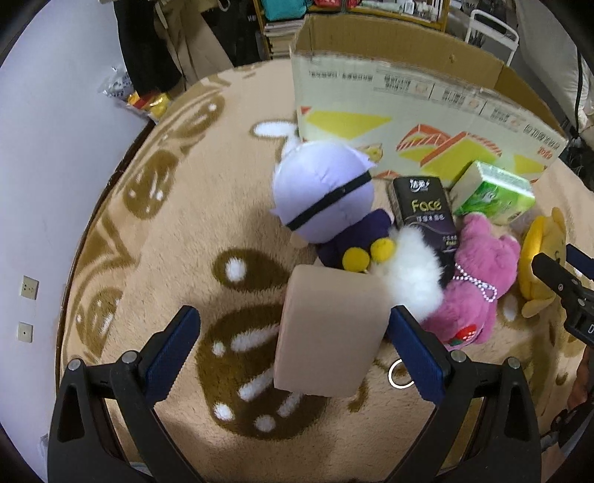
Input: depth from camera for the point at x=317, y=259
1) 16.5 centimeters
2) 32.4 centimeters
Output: 1
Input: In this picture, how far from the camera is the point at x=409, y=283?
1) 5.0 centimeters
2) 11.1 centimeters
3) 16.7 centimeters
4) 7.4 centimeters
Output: 2
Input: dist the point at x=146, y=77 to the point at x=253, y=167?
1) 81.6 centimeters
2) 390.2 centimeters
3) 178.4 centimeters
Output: 1
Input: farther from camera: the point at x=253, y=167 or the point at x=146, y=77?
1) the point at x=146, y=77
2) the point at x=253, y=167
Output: 1
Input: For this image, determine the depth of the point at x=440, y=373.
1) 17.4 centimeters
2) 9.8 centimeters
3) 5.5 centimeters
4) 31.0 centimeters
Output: 3
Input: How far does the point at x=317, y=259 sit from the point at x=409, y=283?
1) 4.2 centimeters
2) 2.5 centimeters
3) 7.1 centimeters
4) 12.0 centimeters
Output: 3
